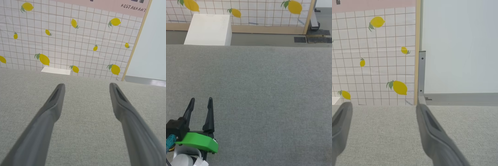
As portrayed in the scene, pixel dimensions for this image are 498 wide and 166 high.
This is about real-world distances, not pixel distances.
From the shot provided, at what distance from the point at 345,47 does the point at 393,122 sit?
0.64 m

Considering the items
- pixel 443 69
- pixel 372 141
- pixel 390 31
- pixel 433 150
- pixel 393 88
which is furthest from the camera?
pixel 443 69

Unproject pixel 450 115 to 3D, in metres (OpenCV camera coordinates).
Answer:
(0.079, 0.075, 0.396)

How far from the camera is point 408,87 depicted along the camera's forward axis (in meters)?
0.92

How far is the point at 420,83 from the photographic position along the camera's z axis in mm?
1076

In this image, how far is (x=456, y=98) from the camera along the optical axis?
1161mm

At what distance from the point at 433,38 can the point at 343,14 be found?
515 mm

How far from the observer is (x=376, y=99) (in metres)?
0.95

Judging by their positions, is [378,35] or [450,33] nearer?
[378,35]

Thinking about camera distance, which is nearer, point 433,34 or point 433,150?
point 433,150

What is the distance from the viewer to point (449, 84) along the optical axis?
3.668 feet

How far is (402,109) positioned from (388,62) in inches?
19.78

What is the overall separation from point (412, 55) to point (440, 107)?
1.577 feet

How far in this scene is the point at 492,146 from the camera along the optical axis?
0.30m

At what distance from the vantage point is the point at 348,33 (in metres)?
0.80

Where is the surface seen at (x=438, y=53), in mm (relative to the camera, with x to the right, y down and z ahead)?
(134, -175, 1039)

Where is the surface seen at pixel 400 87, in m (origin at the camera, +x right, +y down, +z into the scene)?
(-0.082, 0.022, 0.921)

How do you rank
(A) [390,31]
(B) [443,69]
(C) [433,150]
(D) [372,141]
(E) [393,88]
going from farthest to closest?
(B) [443,69] → (E) [393,88] → (A) [390,31] → (D) [372,141] → (C) [433,150]

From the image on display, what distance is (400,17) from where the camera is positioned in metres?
0.80

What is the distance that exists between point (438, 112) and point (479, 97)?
838mm

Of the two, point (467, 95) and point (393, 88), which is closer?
point (393, 88)

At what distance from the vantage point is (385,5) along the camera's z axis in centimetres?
77.1

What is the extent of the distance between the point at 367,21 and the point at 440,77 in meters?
0.57
